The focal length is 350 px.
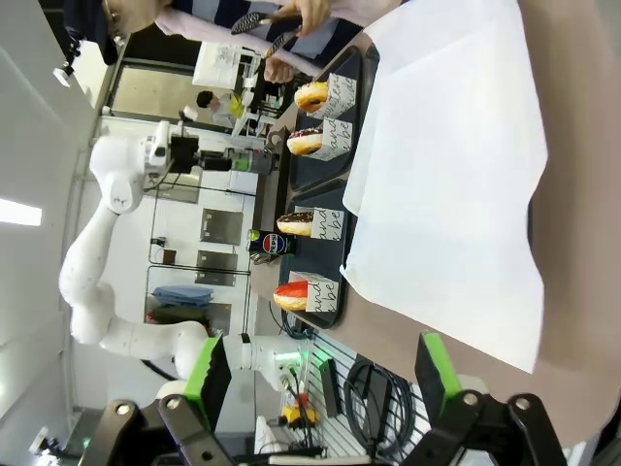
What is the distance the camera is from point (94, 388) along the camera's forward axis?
258.3 centimetres

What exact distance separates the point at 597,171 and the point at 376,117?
13.16 inches

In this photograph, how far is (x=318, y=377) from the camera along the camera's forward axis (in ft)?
3.108

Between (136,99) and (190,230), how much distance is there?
1514mm

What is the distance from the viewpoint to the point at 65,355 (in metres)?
2.470

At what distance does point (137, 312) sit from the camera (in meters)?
2.850

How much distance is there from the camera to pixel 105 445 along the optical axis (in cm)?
7.0

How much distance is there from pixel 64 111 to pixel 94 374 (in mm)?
2256

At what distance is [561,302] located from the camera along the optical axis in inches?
9.09

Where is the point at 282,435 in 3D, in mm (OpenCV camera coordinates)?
(-90, 623, 1001)

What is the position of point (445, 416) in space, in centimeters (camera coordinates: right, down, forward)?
(3.5, 4.6, 8.0)

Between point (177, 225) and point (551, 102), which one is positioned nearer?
point (551, 102)

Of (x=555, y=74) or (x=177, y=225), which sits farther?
(x=177, y=225)

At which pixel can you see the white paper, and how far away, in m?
(457, 165), 0.344 m

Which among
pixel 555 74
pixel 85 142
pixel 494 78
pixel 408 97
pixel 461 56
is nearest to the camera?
pixel 555 74

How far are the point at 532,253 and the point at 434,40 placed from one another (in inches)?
11.85

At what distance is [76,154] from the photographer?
246.0 cm

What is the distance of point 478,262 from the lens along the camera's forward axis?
30.4 centimetres
